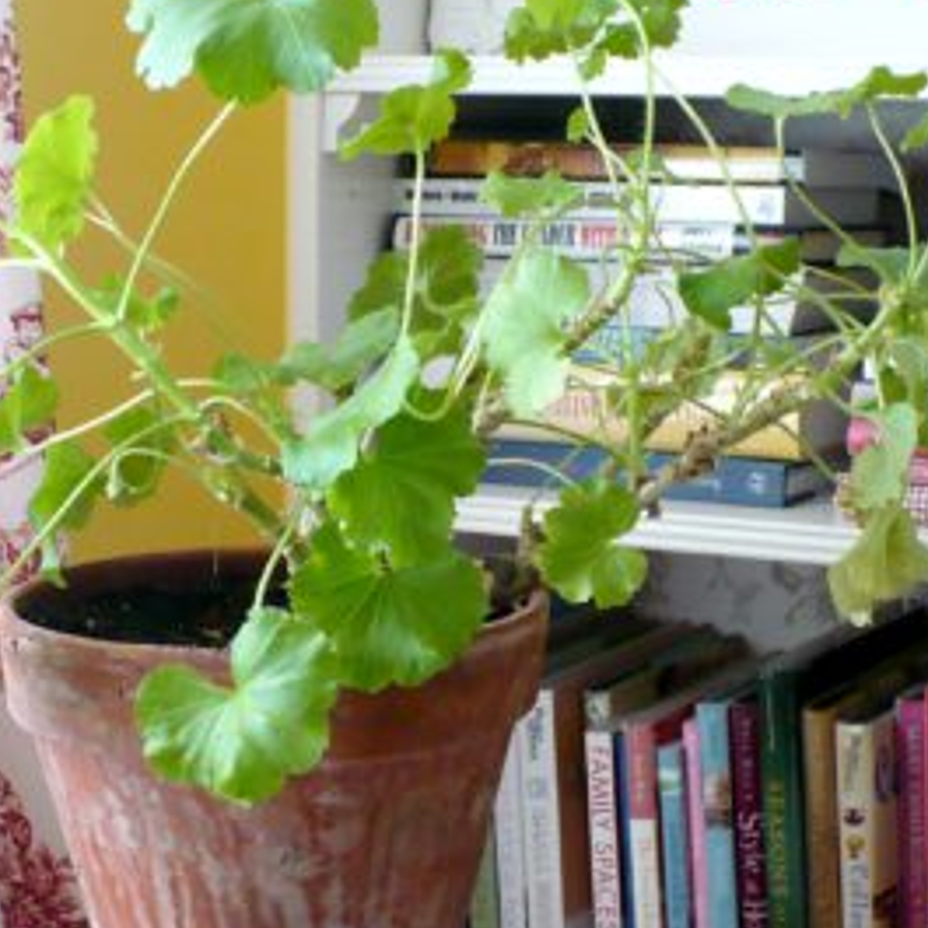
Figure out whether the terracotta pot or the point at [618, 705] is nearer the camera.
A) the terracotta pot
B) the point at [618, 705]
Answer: A
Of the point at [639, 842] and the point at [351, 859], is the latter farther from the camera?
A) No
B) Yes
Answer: A
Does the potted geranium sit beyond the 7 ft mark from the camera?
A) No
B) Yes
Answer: A
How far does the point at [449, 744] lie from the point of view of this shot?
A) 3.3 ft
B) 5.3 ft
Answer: B
